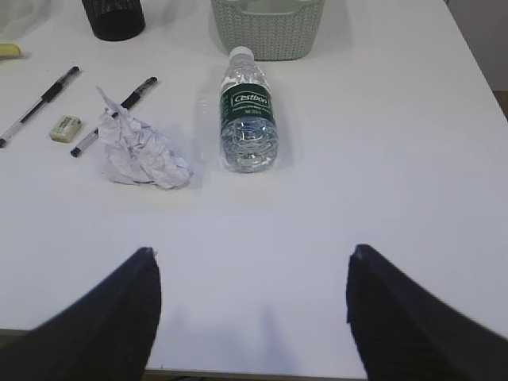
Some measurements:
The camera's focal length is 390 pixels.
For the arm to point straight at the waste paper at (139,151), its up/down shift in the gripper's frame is 2.6 in down.
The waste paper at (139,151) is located 11.5 in from the end effector's fingertips.
